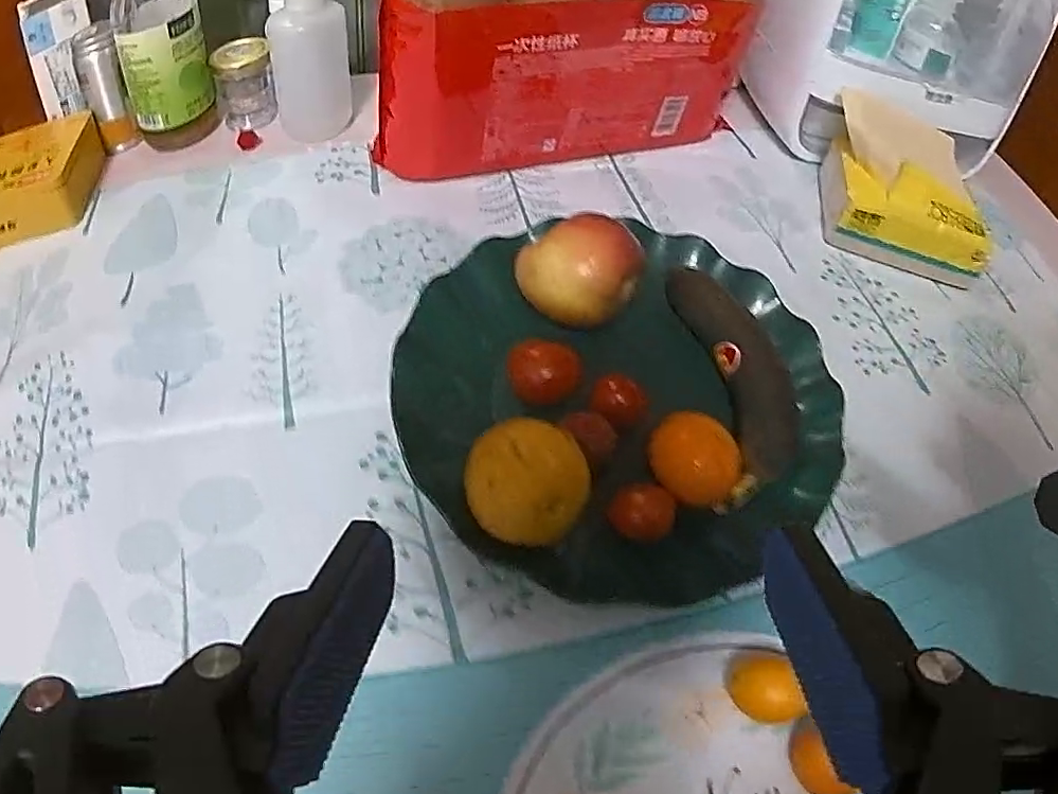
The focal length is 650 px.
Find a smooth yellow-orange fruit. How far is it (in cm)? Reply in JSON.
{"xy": [524, 473], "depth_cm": 26.4}
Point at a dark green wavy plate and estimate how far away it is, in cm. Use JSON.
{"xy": [471, 315], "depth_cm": 36.5}
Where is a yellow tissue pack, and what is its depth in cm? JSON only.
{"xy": [895, 200], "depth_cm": 43.3}
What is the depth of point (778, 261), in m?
0.45
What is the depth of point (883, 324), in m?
0.43
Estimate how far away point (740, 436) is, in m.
0.33
